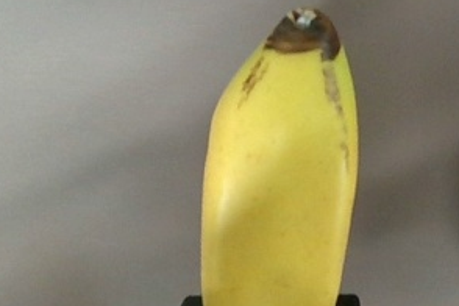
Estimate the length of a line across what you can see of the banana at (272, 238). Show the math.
Real size: about 3.3 cm
Endpoints: (202, 232), (345, 245)
Apparent size = sqrt((345 - 202)^2 + (245 - 232)^2) = 144 px
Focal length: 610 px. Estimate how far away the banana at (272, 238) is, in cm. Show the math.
Depth = focal length * real size / apparent size = 610 * 3.3 / 144 = 14.0 cm
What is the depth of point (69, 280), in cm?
25.4
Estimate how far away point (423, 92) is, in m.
0.23
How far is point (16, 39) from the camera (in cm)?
21.2
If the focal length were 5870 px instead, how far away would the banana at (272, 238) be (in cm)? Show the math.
Depth = focal length * real size / apparent size = 5870 * 3.3 / 144 = 134.5 cm
